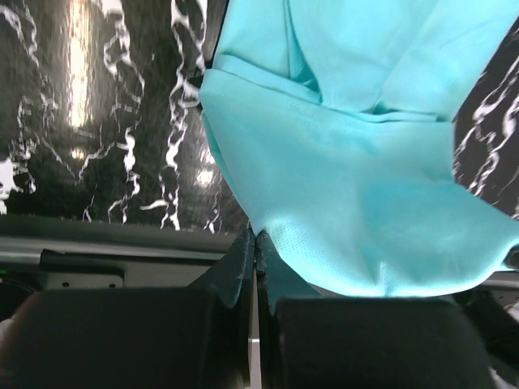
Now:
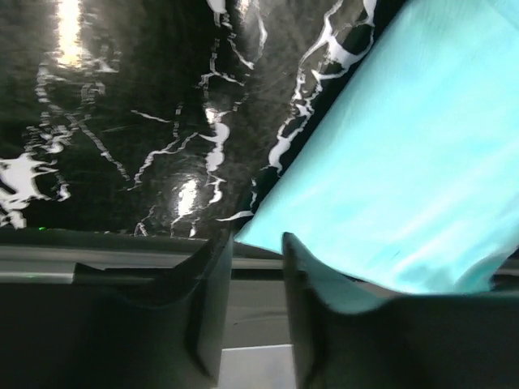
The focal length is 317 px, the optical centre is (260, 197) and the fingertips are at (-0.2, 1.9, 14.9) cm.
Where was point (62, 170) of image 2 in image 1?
[31, 171]
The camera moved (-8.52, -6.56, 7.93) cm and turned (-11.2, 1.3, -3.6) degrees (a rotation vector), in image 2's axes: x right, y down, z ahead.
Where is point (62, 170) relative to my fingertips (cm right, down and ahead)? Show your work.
In image 1: (31, 171)
Lens distortion: small
Without the rotation = (31, 171) rotated by (11.2, -1.3, 3.6) degrees = (14, 90)
Disparity in y = 90 - 170 = -80 px
Pixels from centre = 90 - 197 = -107 px
Depth = (focal length * move down - pixels from centre * move ahead) / disparity = (317 * (-6.56) - (-107) * 7.93) / (-80) = (-2079.52 - (-848.51)) / (-80) = -1231.01 / (-80) = 15.4 cm
Right of the camera = (x - centre x) * depth / focal length = (62 - 260) * 15.4 / 317 = -9.6 cm
Down from the camera = (y - centre y) * depth / focal length = (170 - 197) * 15.4 / 317 = -1.3 cm
Offset = (right, down, depth) - fingertips = (-9.6, -1.3, 15.4) - (-0.2, 1.9, 14.9) = (-9.4, -3.2, 0.5) cm
If I closed now, would that point be between the fingertips? no
